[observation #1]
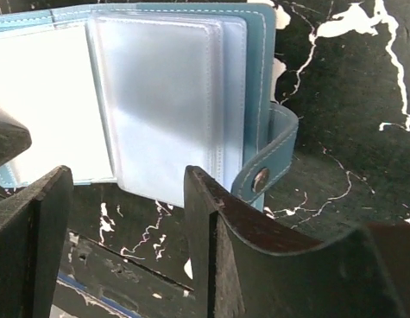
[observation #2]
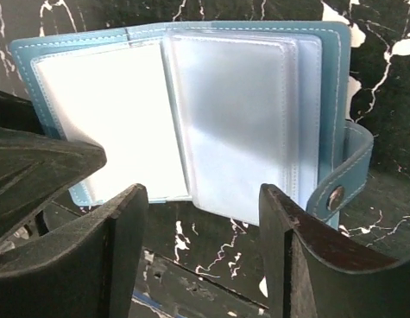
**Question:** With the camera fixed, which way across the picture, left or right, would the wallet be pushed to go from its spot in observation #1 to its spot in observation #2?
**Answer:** Right.

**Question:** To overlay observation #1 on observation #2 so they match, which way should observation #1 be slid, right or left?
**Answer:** Right.

